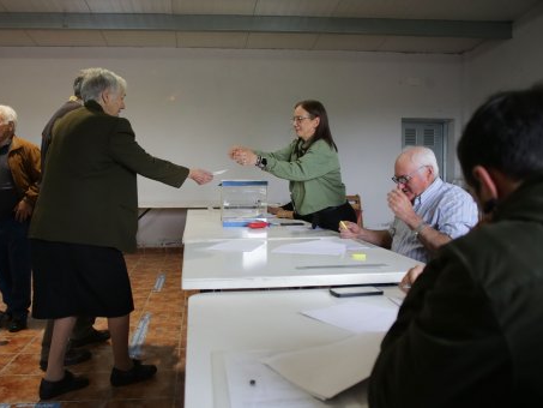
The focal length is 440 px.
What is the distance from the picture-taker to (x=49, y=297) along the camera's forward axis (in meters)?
1.71

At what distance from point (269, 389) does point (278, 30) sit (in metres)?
4.90

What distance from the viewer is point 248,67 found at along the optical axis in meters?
5.93

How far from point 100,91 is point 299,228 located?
4.08ft

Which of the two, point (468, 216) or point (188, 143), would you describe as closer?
point (468, 216)

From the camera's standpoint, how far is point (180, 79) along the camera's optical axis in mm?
5786

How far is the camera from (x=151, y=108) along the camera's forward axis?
18.8ft

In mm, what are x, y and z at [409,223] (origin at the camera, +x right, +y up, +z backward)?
(510, -74, -1696)

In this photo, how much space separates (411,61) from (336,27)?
5.64 ft

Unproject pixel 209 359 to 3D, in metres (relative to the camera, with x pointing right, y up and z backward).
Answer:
(-0.11, -0.28, -0.80)

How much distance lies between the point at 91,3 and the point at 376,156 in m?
4.07

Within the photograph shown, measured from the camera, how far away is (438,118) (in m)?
6.43

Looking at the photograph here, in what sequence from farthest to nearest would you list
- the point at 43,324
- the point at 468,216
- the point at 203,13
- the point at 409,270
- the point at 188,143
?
the point at 188,143
the point at 203,13
the point at 43,324
the point at 468,216
the point at 409,270

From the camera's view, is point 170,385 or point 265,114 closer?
point 170,385

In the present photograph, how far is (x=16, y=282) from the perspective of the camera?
2687mm

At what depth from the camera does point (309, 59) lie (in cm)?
606

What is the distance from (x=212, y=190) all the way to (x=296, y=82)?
6.07 ft

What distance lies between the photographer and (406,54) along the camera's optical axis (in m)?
6.30

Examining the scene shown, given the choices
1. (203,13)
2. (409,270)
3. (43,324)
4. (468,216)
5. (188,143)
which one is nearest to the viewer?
(409,270)

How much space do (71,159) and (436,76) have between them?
19.2ft

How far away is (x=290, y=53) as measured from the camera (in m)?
6.01

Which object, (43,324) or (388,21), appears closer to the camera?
(43,324)

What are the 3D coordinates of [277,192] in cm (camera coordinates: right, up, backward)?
(7, 16, -607)
